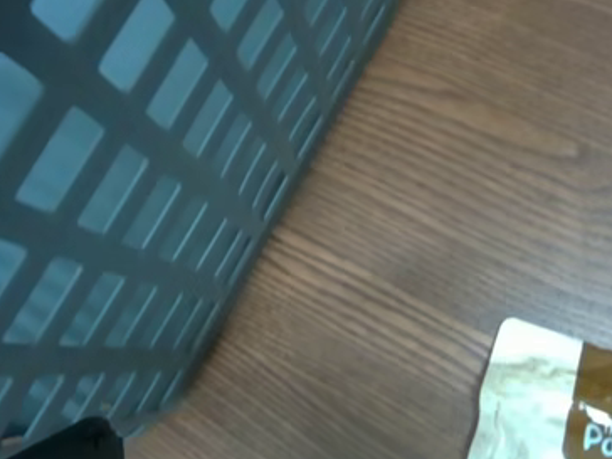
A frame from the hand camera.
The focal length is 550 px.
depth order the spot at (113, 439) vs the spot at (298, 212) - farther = the spot at (298, 212)
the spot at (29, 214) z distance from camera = 14cm
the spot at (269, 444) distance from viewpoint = 30cm
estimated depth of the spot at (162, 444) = 32cm
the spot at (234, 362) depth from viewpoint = 32cm
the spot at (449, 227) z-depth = 30cm
